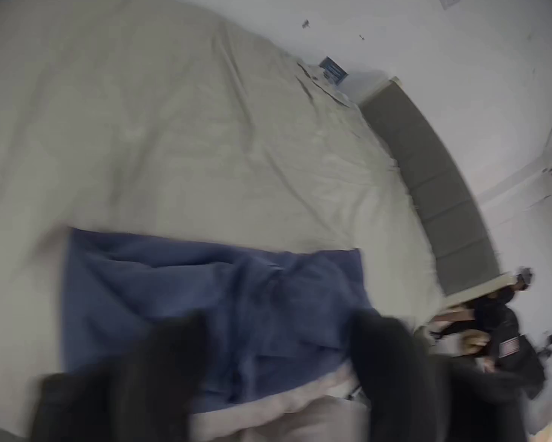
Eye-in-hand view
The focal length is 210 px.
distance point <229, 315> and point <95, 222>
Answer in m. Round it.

around 0.17 m

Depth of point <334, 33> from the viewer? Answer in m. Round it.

around 0.78 m

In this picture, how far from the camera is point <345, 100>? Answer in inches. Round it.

around 37 in

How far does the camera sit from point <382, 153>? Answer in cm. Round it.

around 87 cm

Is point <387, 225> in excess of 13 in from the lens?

yes

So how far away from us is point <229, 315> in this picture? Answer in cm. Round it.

around 21 cm

